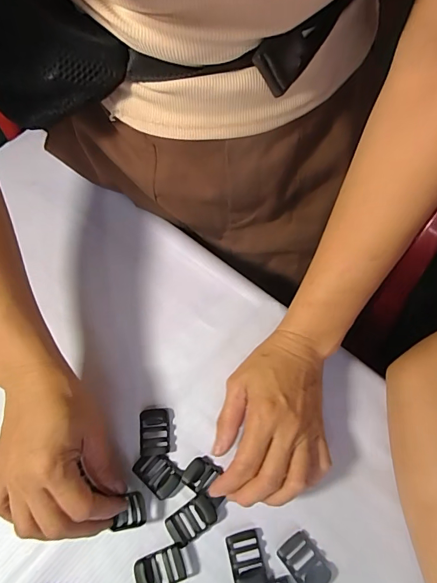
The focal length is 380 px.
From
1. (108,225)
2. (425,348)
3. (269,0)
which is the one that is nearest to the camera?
(269,0)

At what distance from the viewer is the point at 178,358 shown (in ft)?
1.174

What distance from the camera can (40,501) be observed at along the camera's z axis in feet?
0.822

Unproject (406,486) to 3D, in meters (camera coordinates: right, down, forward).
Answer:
(0.143, 0.149, 0.278)

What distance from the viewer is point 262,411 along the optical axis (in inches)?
10.55

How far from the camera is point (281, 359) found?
29.2cm

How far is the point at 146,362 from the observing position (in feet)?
1.185

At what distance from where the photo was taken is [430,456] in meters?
0.269

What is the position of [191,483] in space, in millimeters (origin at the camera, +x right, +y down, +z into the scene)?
(-22, 157, 304)

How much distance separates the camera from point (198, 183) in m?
0.369

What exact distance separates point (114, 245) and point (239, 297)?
0.478 feet

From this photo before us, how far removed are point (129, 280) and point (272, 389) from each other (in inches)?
7.76

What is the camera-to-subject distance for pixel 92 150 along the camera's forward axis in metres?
0.391

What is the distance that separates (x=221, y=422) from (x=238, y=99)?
24.8 cm

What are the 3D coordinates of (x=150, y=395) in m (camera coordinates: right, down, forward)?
(-0.061, 0.095, 0.344)

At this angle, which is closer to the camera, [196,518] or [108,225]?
[196,518]

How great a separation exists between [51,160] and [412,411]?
0.487 metres

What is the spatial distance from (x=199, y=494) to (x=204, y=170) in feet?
0.907

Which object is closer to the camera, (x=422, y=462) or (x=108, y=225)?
(x=422, y=462)

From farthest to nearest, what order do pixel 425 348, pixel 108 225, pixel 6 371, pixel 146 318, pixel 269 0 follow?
pixel 108 225 > pixel 146 318 > pixel 425 348 > pixel 6 371 > pixel 269 0

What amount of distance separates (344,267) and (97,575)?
29.5cm

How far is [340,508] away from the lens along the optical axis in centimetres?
29.4

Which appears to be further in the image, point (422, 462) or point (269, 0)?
point (422, 462)
